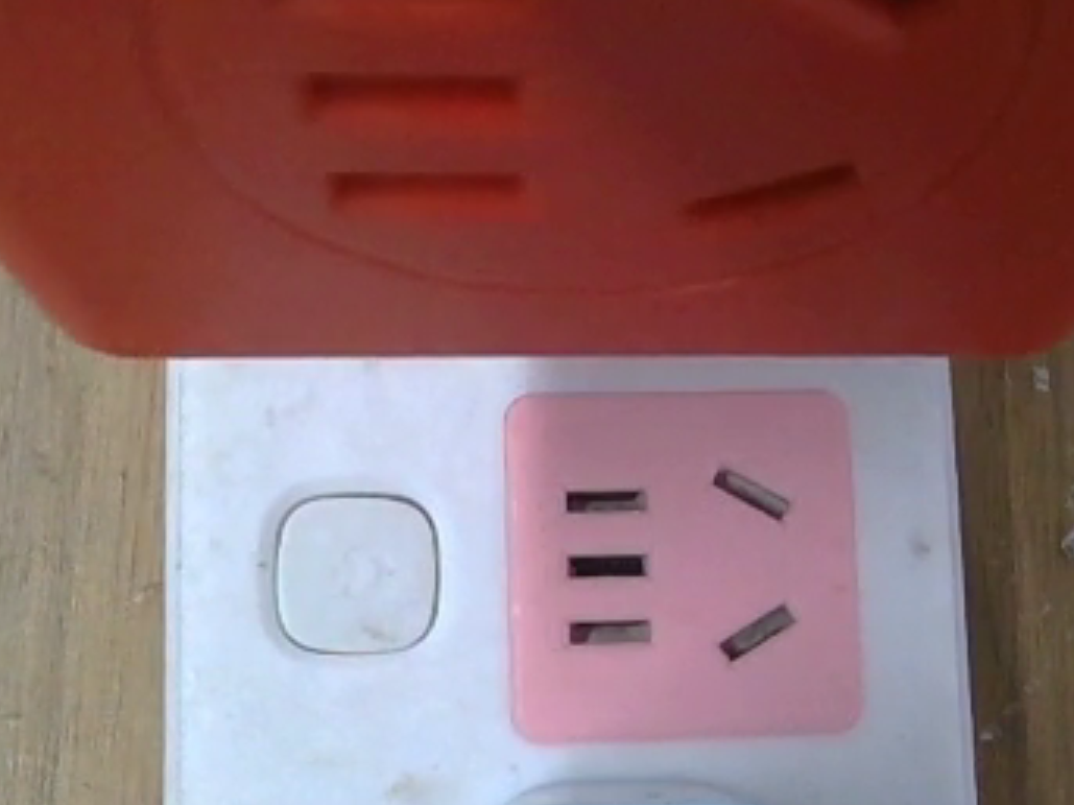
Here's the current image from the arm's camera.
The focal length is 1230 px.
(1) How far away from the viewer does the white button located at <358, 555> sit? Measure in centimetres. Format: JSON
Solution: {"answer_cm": 11.5}
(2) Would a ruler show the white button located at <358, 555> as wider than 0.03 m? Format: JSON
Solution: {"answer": false}
